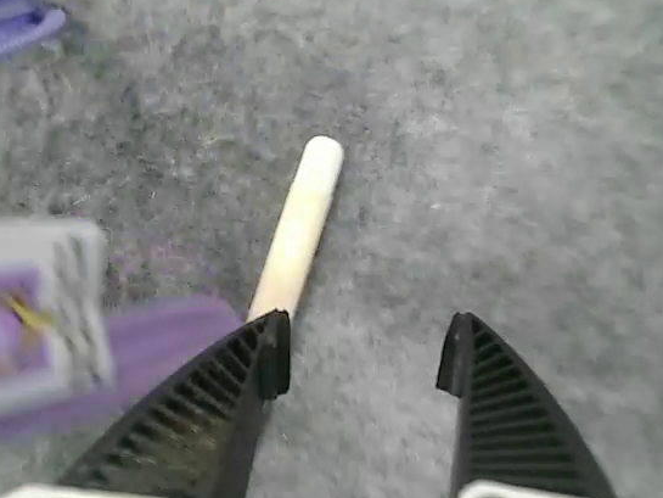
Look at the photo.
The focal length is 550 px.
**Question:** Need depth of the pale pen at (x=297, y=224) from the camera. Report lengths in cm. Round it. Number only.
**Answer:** 17

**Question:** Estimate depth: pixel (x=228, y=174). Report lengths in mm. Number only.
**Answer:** 178

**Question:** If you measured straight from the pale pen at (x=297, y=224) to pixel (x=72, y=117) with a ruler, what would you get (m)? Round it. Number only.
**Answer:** 0.09

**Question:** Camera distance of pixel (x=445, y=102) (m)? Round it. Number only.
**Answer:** 0.17

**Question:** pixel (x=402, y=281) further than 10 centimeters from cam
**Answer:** Yes

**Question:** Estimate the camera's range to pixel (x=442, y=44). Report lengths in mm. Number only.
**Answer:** 173

